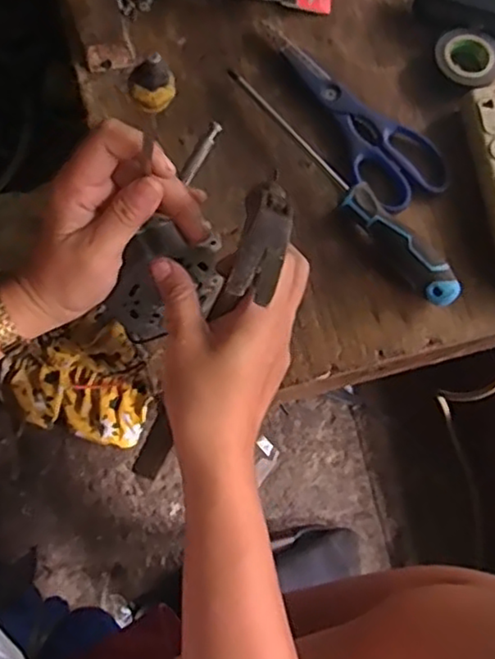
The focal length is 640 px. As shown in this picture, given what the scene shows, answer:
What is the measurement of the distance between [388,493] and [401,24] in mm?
520

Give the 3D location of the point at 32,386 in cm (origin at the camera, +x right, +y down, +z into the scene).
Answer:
(-26.4, 6.9, 78.3)

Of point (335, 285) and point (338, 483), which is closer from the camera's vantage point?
point (335, 285)

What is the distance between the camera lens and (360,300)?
1.635 ft

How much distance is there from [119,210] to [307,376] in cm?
20.7

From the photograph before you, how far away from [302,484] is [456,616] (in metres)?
0.426

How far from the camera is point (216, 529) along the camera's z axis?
1.098 feet

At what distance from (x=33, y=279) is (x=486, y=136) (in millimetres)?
367

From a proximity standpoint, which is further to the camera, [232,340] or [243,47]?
[243,47]

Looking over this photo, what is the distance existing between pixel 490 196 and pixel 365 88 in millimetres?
141

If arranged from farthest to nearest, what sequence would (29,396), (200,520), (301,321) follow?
(29,396)
(301,321)
(200,520)

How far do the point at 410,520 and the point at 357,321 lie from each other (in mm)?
390

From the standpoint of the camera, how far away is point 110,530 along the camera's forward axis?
0.761m

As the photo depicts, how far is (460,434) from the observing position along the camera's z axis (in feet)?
2.594

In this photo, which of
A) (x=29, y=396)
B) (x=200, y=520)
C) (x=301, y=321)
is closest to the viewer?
(x=200, y=520)

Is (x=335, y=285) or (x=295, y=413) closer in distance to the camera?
(x=335, y=285)

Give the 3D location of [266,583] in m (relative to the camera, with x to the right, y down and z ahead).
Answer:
(0.009, 0.128, 0.335)

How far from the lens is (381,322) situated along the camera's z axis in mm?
495

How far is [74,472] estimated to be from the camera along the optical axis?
772 mm

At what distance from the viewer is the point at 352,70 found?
551mm

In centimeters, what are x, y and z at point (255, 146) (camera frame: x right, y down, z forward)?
(0.6, -15.3, 52.8)

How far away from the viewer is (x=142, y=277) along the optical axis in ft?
1.340

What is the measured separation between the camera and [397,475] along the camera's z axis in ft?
2.607
